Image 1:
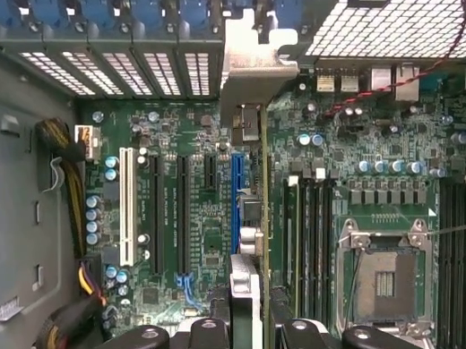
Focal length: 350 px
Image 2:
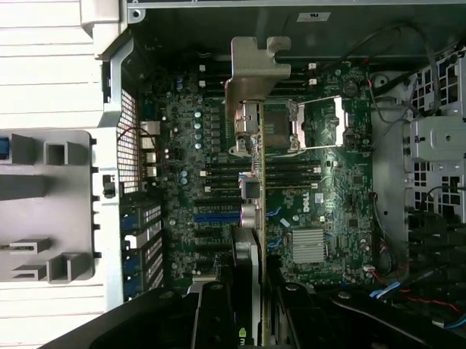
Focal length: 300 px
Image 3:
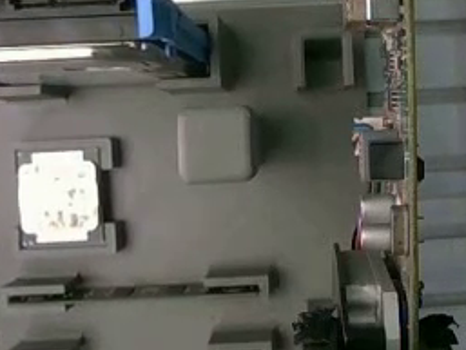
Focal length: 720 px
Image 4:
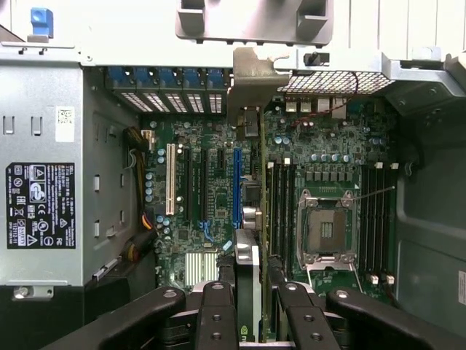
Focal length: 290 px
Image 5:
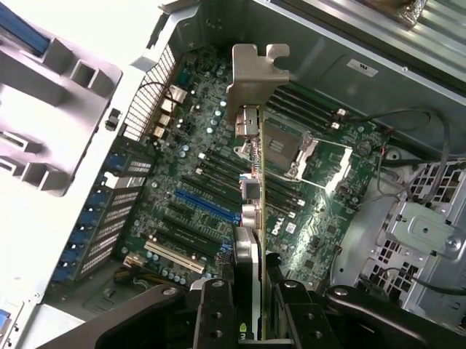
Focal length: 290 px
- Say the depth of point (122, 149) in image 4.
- Around 30 cm
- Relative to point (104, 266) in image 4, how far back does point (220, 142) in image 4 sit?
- Around 10 cm
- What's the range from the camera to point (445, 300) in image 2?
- Around 33 cm
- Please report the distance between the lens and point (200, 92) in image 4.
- Around 26 cm
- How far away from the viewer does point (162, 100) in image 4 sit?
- Around 29 cm
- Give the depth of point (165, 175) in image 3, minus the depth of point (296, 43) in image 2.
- 6 cm
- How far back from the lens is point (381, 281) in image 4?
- Around 35 cm
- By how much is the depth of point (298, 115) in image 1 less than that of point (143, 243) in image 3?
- 15 cm
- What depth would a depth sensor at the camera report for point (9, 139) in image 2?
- Around 37 cm
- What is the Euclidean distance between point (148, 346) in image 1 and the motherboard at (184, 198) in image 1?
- Around 18 cm
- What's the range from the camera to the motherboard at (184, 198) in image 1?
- Around 27 cm
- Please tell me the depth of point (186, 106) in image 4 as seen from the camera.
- Around 31 cm
